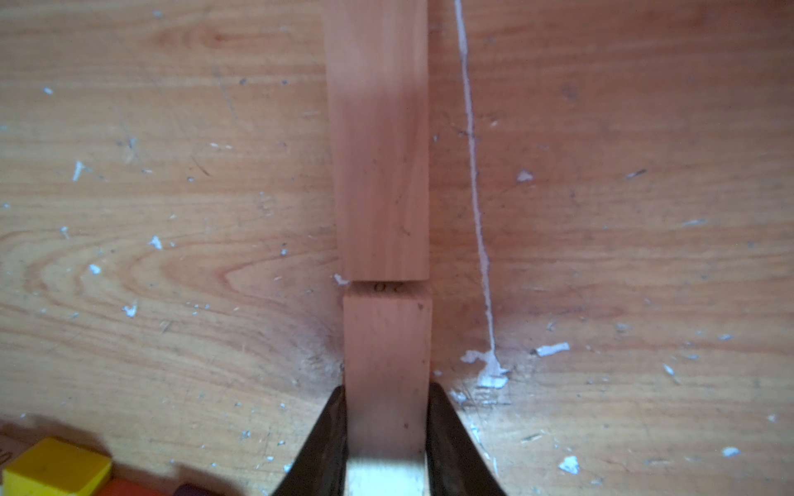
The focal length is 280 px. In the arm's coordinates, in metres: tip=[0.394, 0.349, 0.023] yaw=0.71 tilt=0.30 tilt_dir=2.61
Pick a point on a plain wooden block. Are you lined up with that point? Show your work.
Plain wooden block: pixel (387, 343)
Where the gripper would land: (390, 400)
Offset right in the image ~ 0.000 m
Offset up in the image ~ 0.024 m
Image right, in the arm's axes = (cos(yaw), sin(yaw)) = (cos(0.71), sin(0.71)) = (0.758, 0.652)
Image up, in the arm's axes = (-sin(yaw), cos(yaw)) = (-0.652, 0.758)
Move = offset right * image right + offset up * image up = 0.000 * (0.758, 0.652) + 0.024 * (-0.652, 0.758) = (-0.016, 0.018) m
New position = tip + move = (0.394, 0.349) + (-0.016, 0.018) = (0.378, 0.367) m
Distance to move = sqrt((-0.016)**2 + 0.018**2) = 0.024 m
Lined up (within 0.02 m)? 0.024 >= 0.02, so no
